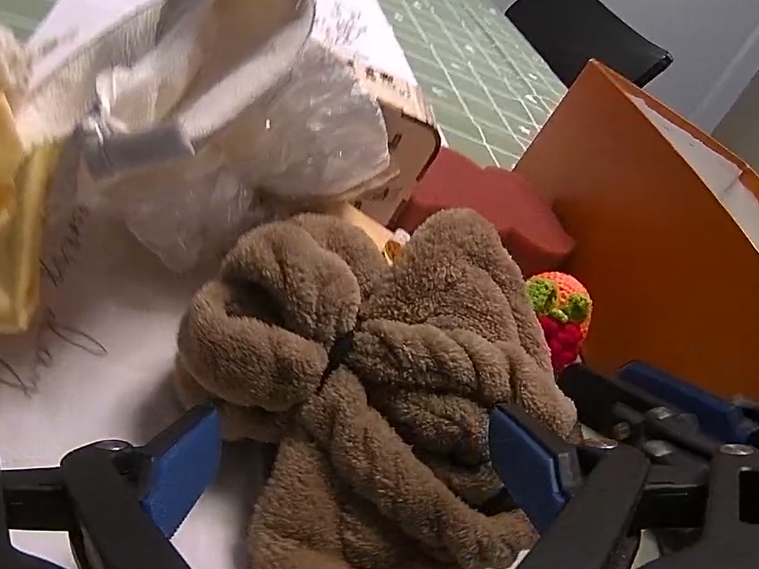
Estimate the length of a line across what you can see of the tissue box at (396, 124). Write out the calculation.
Actual span ≈ 6.4 cm
Endpoints: (396, 76), (397, 209)
Span in pixels = √((397 − 396)² + (209 − 76)²) = 133 px
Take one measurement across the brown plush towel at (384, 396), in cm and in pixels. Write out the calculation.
Actual span ≈ 9.2 cm
Endpoints: (269, 441), (541, 335)
Span in pixels = √((541 − 269)² + (441 − 335)²) = 292 px
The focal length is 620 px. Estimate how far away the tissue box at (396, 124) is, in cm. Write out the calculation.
Distance = focal length × actual span ÷ span in pixels = 620 × 6.4 ÷ 133 = 29.8 cm
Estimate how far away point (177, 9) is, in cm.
18.2
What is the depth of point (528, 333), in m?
0.193
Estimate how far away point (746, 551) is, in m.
0.060
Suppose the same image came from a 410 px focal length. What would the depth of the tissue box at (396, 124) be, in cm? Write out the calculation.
Distance = focal length × actual span ÷ span in pixels = 410 × 6.4 ÷ 133 = 19.7 cm
